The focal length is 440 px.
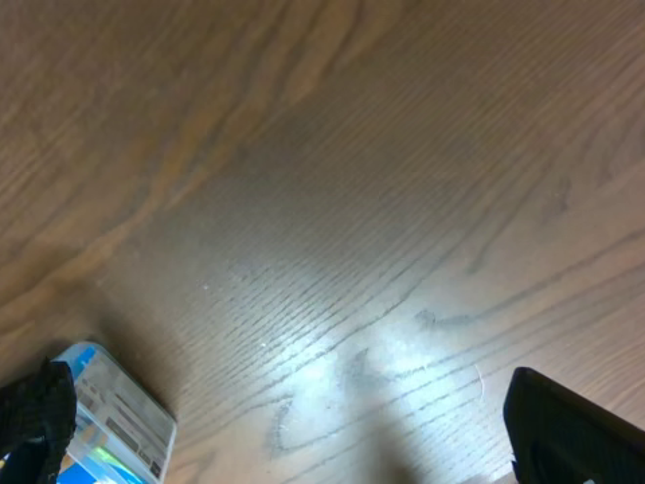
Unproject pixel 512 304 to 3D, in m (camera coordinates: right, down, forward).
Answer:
(0.146, 0.048, 0.349)

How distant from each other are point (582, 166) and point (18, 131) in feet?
1.291

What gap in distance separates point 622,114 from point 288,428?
0.343 meters

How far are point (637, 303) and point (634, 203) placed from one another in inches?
3.21

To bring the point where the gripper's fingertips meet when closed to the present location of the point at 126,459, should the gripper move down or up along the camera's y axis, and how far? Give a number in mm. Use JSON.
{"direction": "down", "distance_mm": 113}

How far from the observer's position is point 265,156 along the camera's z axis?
0.299 metres

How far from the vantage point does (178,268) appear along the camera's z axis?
31.8cm

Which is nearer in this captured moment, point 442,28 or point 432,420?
point 442,28

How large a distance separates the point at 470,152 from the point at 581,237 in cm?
10.9

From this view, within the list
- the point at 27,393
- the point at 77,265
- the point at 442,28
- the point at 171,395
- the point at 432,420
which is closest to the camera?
the point at 27,393

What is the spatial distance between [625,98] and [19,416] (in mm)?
372

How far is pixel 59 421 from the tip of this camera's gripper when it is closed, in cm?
4.8

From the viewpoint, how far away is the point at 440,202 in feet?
1.048

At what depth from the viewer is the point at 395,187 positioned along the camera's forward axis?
0.314 m

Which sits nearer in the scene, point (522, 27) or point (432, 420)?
point (522, 27)

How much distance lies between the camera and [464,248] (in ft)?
1.088

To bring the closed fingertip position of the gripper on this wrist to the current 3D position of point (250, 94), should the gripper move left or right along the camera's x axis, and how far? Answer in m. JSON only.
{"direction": "left", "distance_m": 0.041}

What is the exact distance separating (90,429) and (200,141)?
205 mm

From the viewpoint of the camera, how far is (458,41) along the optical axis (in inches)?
11.35

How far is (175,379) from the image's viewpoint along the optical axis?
346 millimetres

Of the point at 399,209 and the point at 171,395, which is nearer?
the point at 399,209

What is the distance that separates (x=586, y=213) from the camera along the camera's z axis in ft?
1.086

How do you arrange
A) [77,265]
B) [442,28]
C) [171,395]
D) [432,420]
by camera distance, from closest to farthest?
[442,28]
[77,265]
[171,395]
[432,420]

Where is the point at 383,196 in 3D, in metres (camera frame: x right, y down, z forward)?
(0.043, -0.032, 0.315)

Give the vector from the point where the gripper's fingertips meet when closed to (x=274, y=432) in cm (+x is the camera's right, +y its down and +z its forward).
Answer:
(-3.3, 12.7, 27.3)

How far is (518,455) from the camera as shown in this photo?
3.73 inches

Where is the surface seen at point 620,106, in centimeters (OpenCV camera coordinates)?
(20.2, -9.2, 31.0)
